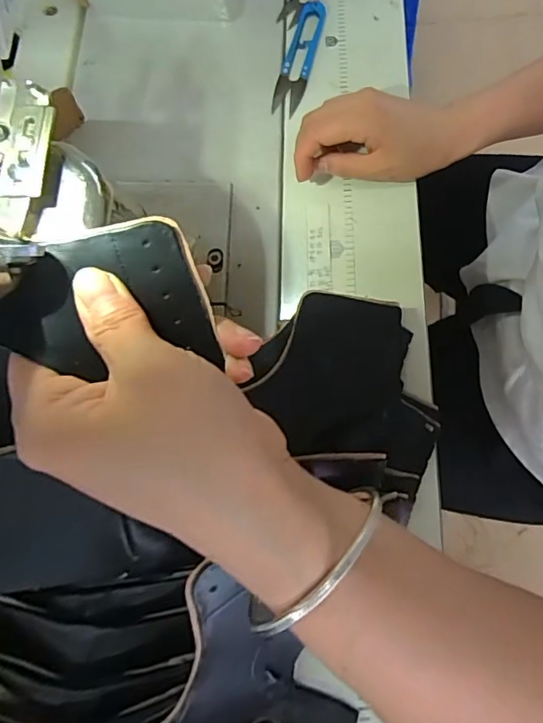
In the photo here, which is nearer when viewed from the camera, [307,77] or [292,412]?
[292,412]

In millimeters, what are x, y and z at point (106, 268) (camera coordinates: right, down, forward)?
(-67, -43, 219)

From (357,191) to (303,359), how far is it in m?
0.146

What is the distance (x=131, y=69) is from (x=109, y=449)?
352 millimetres

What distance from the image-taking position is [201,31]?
40.1cm

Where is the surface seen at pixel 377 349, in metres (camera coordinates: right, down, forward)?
(0.077, -0.012, 0.352)

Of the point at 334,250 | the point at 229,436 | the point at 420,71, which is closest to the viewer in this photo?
the point at 229,436

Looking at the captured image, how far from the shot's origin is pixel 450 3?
1.354 metres

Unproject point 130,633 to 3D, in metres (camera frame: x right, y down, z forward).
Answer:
(-0.068, 0.134, 0.342)

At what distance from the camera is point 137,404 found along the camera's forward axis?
196mm

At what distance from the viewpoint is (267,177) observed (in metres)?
0.389

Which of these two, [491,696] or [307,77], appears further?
[307,77]

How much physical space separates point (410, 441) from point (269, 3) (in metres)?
0.401

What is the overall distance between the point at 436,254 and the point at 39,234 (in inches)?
19.68

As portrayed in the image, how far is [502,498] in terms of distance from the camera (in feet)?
1.747

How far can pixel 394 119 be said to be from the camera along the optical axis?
310mm

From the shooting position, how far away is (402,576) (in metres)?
0.226

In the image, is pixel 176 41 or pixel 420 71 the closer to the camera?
pixel 176 41

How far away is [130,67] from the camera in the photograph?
0.400 m

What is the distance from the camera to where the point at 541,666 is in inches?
9.82

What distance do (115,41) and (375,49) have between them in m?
0.232

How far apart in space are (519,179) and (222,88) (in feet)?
1.018

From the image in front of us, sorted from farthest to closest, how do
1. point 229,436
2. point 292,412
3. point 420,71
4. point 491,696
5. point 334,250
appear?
point 420,71, point 334,250, point 292,412, point 491,696, point 229,436
